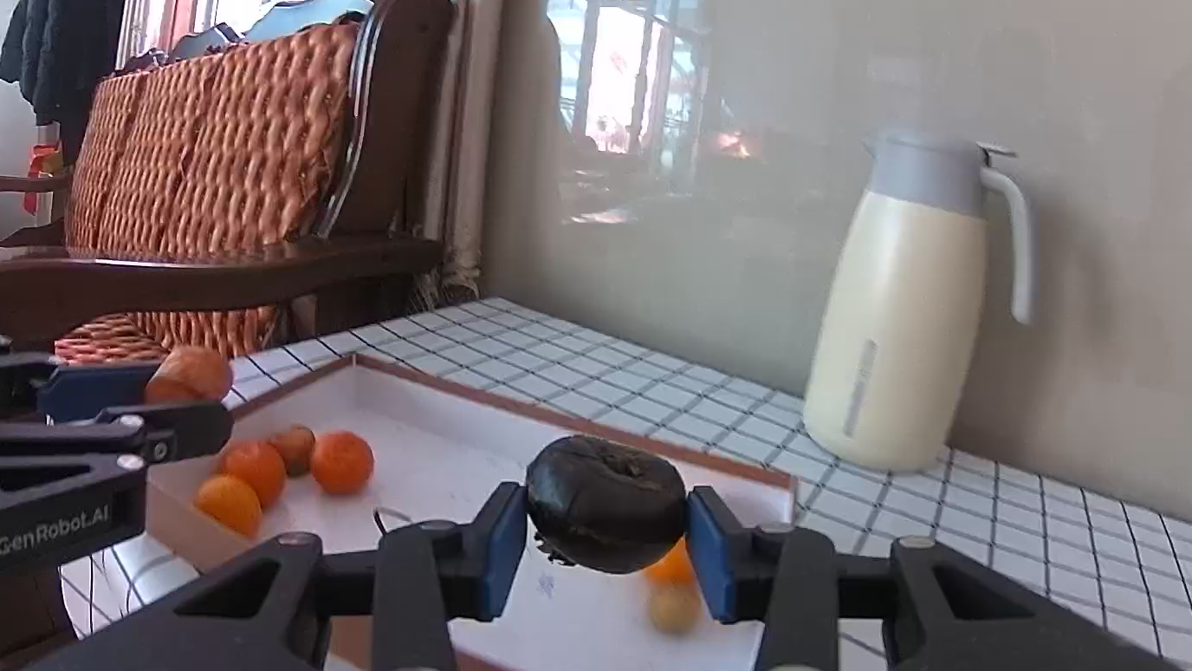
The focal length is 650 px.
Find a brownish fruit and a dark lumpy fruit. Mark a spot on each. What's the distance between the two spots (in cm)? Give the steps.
Brownish fruit: pixel (293, 445), depth ~ 37.2 cm
Dark lumpy fruit: pixel (605, 507), depth ~ 13.4 cm
Offset in the image plane ~ 20.3 cm
Depth offset = 37.2 - 13.4 = 23.8 cm
Total distance = sqrt(offset in the image plane**2 + depth offset**2) = sqrt(20.3**2 + 23.8**2) = 31.3 cm
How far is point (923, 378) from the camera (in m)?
0.468
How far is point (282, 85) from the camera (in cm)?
78.1
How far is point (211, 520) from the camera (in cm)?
25.3
